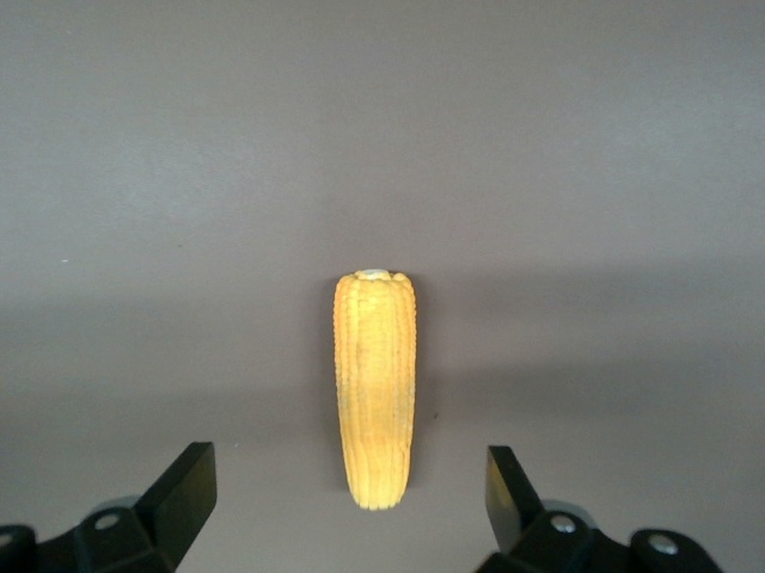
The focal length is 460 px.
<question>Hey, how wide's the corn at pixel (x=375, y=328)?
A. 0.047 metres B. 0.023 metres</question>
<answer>A</answer>
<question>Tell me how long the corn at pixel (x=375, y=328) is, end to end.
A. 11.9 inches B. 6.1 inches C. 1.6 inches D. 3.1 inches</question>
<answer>B</answer>
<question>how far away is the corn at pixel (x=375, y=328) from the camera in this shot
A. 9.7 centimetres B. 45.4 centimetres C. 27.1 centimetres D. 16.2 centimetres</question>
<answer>C</answer>
